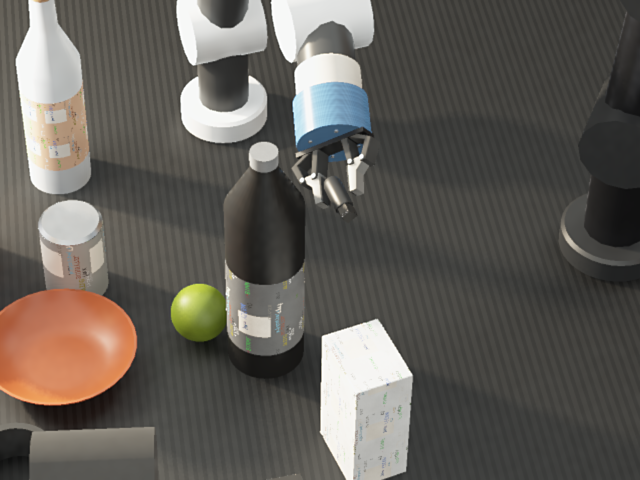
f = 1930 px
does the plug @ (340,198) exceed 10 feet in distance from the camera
No.

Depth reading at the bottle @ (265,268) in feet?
6.8

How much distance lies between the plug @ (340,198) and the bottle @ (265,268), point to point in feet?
0.4

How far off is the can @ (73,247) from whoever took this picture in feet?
7.2

